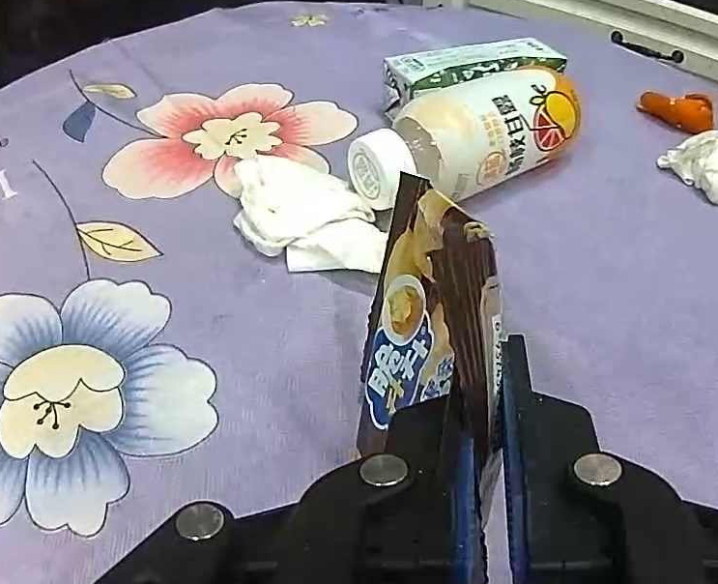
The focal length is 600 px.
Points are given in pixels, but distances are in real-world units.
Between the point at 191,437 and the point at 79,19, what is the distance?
1489mm

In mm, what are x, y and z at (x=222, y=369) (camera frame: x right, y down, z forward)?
(-58, 33, 244)

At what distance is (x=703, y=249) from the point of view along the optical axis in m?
0.292

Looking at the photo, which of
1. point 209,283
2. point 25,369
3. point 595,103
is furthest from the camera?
point 595,103

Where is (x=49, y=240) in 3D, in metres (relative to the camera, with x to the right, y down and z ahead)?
(-0.175, -0.022, 0.301)

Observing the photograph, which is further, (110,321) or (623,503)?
(110,321)

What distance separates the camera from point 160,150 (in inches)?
14.35

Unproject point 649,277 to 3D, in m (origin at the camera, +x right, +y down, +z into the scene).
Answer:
(0.147, -0.005, 0.278)

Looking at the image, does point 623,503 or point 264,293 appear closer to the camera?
point 623,503

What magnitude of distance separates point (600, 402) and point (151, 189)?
266mm

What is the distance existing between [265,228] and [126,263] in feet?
0.251

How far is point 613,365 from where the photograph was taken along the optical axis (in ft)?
0.784

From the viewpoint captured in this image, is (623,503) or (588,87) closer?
(623,503)

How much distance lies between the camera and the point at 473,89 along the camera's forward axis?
11.81 inches

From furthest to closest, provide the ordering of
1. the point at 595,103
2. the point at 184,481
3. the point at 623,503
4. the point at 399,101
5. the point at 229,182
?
the point at 595,103, the point at 399,101, the point at 229,182, the point at 184,481, the point at 623,503

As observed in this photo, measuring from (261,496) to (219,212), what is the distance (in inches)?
6.62

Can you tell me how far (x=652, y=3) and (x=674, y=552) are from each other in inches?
32.91

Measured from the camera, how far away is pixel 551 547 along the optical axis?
66mm

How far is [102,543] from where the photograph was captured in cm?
18.7

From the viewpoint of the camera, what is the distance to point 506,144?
11.79 inches

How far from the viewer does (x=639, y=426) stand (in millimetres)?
216

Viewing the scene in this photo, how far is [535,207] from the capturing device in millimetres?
321
